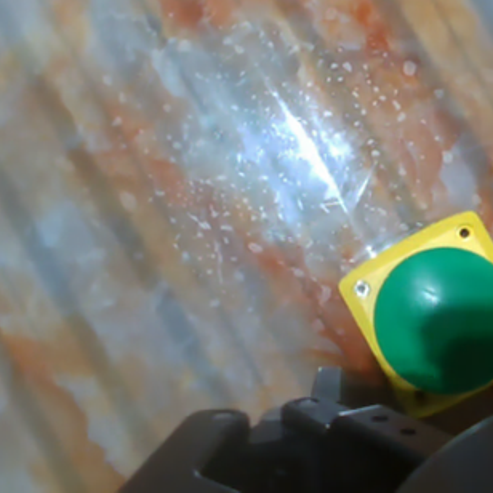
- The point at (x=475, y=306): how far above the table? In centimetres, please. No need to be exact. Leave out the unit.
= 9
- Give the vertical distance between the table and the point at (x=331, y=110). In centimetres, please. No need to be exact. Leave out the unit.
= 0
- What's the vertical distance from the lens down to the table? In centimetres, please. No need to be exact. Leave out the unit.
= 39
